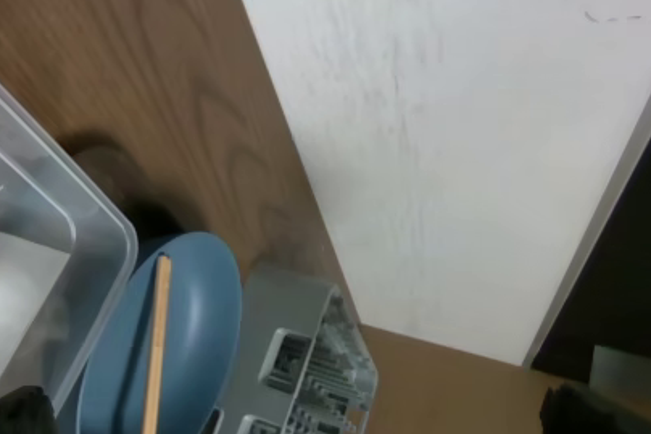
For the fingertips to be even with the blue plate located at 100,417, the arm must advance 22.9 cm.
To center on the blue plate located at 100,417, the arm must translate left.
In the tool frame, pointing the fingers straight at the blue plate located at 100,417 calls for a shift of 15.2 cm left and 24.1 cm down.
